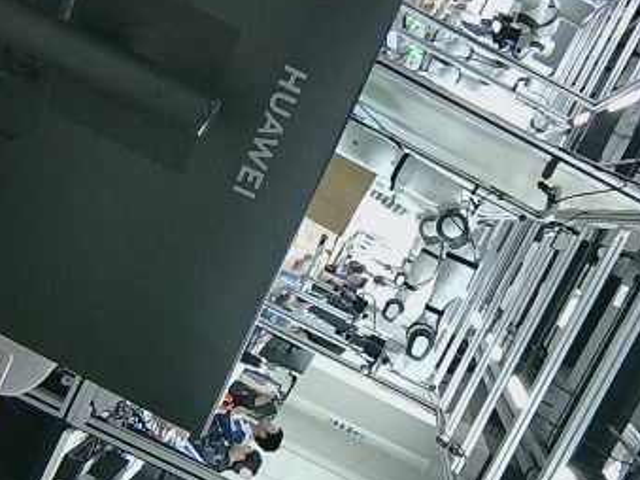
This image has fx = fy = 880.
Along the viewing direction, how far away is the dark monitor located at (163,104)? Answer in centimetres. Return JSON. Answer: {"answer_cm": 62.8}
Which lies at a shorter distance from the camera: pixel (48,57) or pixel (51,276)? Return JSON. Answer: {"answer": "pixel (48,57)"}
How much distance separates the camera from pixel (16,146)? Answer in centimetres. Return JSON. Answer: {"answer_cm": 74.2}
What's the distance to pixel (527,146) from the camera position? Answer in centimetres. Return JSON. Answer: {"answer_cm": 218.0}
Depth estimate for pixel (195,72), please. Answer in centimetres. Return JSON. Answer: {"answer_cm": 69.6}
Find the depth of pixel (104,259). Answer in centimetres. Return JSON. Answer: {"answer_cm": 74.1}
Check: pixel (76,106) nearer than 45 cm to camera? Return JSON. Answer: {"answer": false}
